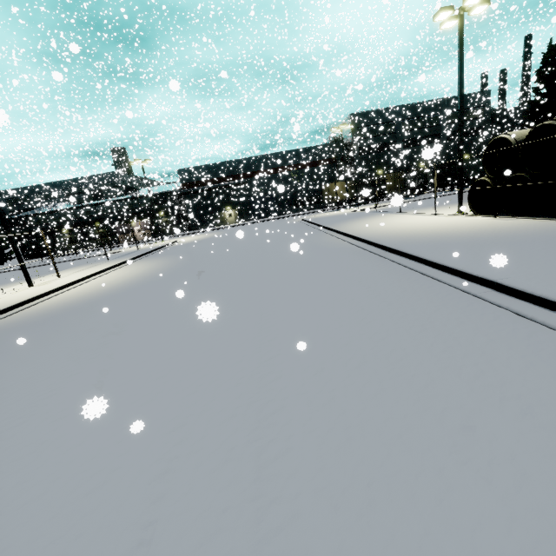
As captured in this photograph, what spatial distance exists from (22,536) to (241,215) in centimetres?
5140

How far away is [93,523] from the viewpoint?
2.50 m

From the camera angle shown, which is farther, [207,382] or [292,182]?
[292,182]

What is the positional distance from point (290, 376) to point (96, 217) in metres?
58.2

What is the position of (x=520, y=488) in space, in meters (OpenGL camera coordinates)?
(1.91, -1.66, -2.19)

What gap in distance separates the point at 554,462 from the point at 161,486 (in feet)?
11.6

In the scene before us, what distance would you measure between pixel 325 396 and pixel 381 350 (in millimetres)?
1342

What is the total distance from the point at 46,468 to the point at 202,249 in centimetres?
1943

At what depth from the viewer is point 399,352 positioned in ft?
13.9

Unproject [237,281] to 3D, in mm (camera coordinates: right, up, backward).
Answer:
(-1472, -142, -10133)

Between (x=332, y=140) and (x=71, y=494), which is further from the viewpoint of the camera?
(x=332, y=140)

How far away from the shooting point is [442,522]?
2.06 metres

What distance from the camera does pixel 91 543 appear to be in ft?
7.67

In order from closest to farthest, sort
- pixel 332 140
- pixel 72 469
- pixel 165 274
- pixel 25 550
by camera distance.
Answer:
pixel 25 550, pixel 72 469, pixel 165 274, pixel 332 140

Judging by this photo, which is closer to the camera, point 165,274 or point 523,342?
point 523,342

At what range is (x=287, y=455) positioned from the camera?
9.26 feet

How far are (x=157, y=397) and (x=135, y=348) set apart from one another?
224 centimetres

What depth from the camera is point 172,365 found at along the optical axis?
5.02 m

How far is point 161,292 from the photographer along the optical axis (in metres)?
10.5

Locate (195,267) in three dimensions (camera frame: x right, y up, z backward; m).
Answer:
(-4.39, 0.57, -14.70)

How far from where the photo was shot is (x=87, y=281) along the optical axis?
51.9 ft

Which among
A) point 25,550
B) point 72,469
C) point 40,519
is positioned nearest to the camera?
point 25,550

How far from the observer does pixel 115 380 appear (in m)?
4.85
